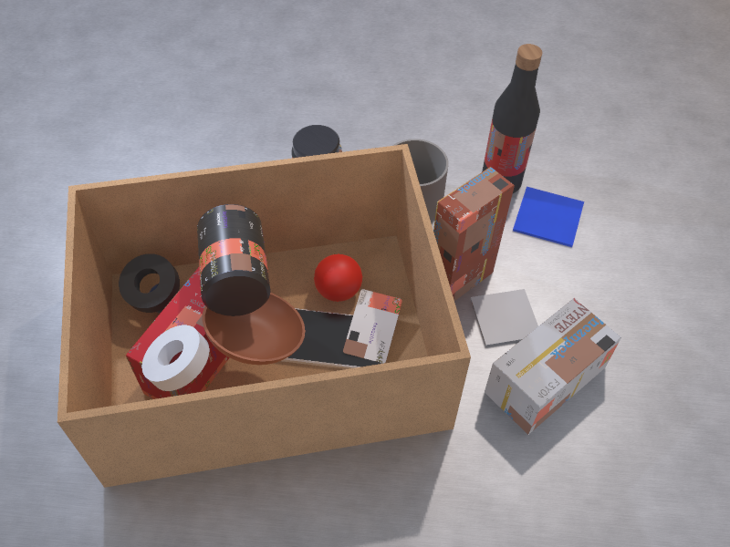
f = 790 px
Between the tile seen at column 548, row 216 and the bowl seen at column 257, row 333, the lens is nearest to the bowl.
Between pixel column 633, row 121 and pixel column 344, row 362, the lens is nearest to pixel column 344, row 362.
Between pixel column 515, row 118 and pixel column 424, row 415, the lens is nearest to pixel column 424, row 415.
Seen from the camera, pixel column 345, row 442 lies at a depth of 89.5 cm.
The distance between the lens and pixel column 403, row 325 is 99.8 cm.
